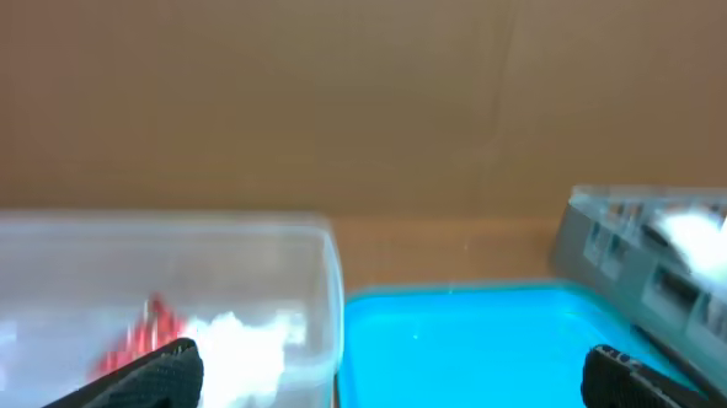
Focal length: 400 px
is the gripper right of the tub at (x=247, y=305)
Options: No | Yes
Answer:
Yes
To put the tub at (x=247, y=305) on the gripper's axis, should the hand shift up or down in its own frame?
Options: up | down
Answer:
down
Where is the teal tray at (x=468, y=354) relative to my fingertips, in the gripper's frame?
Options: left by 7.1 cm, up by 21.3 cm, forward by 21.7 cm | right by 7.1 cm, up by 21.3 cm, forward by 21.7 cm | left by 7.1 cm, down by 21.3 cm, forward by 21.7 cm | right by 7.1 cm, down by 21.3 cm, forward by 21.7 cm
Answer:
right by 7.1 cm, down by 21.3 cm, forward by 21.7 cm
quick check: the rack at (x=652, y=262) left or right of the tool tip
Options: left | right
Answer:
right
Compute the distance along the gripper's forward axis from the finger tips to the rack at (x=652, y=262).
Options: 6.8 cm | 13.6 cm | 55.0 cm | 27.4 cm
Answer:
27.4 cm
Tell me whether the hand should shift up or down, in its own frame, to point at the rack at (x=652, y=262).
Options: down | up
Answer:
down
